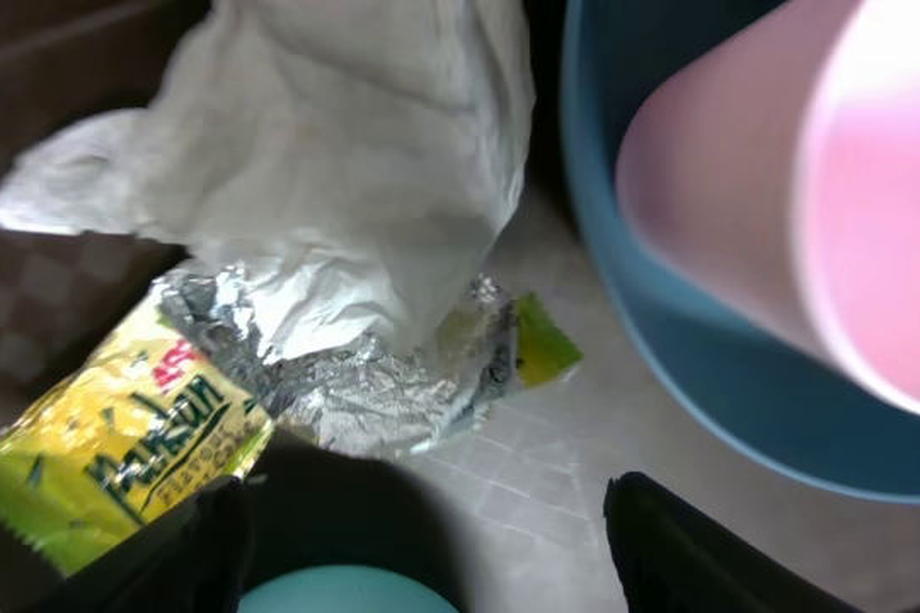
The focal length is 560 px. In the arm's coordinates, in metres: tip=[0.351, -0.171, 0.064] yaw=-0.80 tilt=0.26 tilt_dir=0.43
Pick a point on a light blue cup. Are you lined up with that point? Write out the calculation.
Light blue cup: pixel (793, 416)
Where the gripper would land: (407, 416)
Error right in the image ≈ 0.103 m
Error up in the image ≈ -0.006 m
Image right, in the arm's axes = (cos(yaw), sin(yaw)) = (cos(-0.80), sin(-0.80)) = (0.697, -0.717)
Image up, in the arm's axes = (-sin(yaw), cos(yaw)) = (0.717, 0.697)
Move = error right × image right + error up × image up = 0.103 × (0.697, -0.717) + (-0.006) × (0.717, 0.697) = (0.067, -0.078) m
Target = tip + move = (0.351, -0.171) + (0.067, -0.078) = (0.418, -0.249) m
Length of the move = √(0.067² + (-0.078)²) = 0.103 m
Lined up (within 0.02 m)? 0.103 ≥ 0.02, so no
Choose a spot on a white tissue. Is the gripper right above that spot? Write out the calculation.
White tissue: pixel (321, 155)
Where the gripper would land: (407, 416)
Error right in the image ≈ -0.020 m
Error up in the image ≈ 0.060 m
Image right, in the arm's axes = (cos(yaw), sin(yaw)) = (cos(-0.80), sin(-0.80)) = (0.697, -0.717)
Image up, in the arm's axes = (-sin(yaw), cos(yaw)) = (0.717, 0.697)
Move = error right × image right + error up × image up = -0.020 × (0.697, -0.717) + 0.060 × (0.717, 0.697) = (0.029, 0.056) m
Target = tip + move = (0.351, -0.171) + (0.029, 0.056) = (0.380, -0.115) m
Length of the move = √(0.029² + 0.056²) = 0.063 m
Lined up (within 0.02 m)? 0.063 ≥ 0.02, so no
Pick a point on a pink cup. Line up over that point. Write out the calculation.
Pink cup: pixel (793, 154)
Where the gripper would land: (407, 416)
Error right in the image ≈ 0.051 m
Error up in the image ≈ 0.058 m
Image right, in the arm's axes = (cos(yaw), sin(yaw)) = (cos(-0.80), sin(-0.80)) = (0.697, -0.717)
Image up, in the arm's axes = (-sin(yaw), cos(yaw)) = (0.717, 0.697)
Move = error right × image right + error up × image up = 0.051 × (0.697, -0.717) + 0.058 × (0.717, 0.697) = (0.077, 0.004) m
Target = tip + move = (0.351, -0.171) + (0.077, 0.004) = (0.428, -0.167) m
Length of the move = √(0.077² + 0.004²) = 0.077 m
Lined up before the move (within 0.02 m)? 0.077 ≥ 0.02, so no
